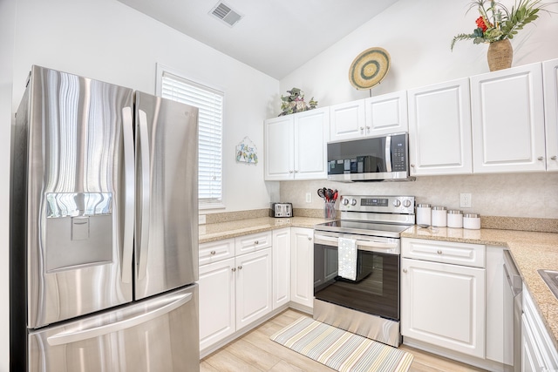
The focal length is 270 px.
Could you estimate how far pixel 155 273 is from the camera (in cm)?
149

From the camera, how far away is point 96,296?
4.20 feet

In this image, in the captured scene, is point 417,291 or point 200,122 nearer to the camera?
point 417,291

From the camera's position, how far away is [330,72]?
3186 millimetres

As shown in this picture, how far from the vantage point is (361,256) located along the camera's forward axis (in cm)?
227

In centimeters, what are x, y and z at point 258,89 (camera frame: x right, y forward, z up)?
(-25, 332, 118)

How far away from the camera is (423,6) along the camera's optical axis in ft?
8.51

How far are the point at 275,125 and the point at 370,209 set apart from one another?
4.82ft

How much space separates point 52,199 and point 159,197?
46 centimetres

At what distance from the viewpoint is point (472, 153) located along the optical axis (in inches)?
82.0

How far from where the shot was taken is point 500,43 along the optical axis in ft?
6.61

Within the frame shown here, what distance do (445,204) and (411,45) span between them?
5.14ft

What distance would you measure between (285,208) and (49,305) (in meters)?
2.35

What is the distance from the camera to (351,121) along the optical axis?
8.79 ft

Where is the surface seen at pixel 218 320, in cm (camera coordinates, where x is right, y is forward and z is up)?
(-46, 207, -102)

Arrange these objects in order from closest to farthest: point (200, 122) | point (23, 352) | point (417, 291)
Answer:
point (23, 352)
point (417, 291)
point (200, 122)

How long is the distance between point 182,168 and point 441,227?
215cm

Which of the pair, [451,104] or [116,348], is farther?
[451,104]

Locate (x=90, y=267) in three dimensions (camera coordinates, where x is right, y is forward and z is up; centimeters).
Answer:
(-88, 126, -38)

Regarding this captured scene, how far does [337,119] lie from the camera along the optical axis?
2771mm

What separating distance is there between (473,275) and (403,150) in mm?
1071

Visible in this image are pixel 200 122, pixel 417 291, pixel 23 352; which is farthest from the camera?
pixel 200 122

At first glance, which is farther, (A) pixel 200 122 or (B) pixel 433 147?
(A) pixel 200 122
